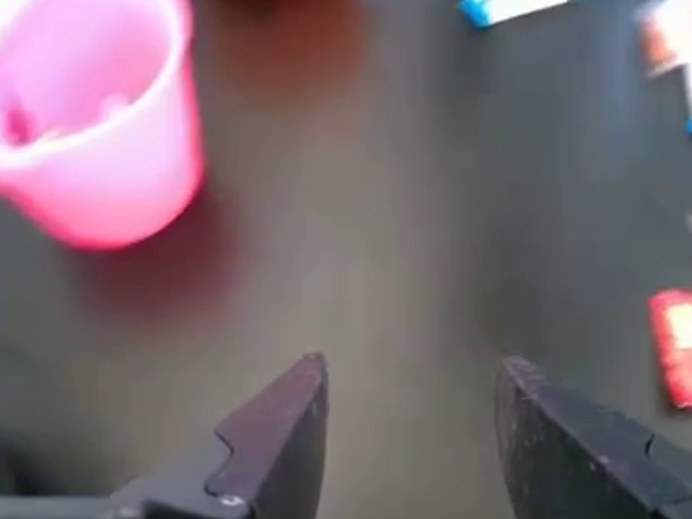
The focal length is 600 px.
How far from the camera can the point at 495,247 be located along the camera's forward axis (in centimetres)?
38.3

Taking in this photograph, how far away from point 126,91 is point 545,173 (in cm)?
28.9

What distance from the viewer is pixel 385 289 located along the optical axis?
36.9cm

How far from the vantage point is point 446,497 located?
0.311 m

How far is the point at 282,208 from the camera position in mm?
396

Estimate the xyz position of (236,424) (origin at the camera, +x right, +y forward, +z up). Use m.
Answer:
(-0.014, 0.076, -0.021)

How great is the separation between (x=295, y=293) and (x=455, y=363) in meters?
0.105

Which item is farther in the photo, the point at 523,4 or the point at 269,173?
the point at 523,4

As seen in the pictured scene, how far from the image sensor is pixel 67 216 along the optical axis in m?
0.340

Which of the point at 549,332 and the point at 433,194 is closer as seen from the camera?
the point at 549,332

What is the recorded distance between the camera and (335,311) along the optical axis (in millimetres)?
361

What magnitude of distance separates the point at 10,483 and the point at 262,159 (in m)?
0.247

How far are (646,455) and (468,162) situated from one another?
36.2 cm

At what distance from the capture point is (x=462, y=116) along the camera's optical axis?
435 millimetres

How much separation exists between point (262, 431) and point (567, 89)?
1.437 feet

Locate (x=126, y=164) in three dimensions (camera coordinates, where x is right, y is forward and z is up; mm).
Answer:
(-115, 312, 49)

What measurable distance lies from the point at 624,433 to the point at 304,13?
471 millimetres

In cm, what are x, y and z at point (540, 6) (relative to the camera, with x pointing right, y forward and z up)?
(15.5, 48.4, 20.2)

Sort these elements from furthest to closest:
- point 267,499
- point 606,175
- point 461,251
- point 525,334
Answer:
1. point 606,175
2. point 461,251
3. point 525,334
4. point 267,499

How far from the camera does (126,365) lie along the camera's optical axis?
34.4cm

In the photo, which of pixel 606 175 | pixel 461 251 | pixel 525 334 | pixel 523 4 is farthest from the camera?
pixel 523 4

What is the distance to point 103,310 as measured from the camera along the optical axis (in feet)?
1.185

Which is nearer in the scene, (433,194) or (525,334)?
(525,334)
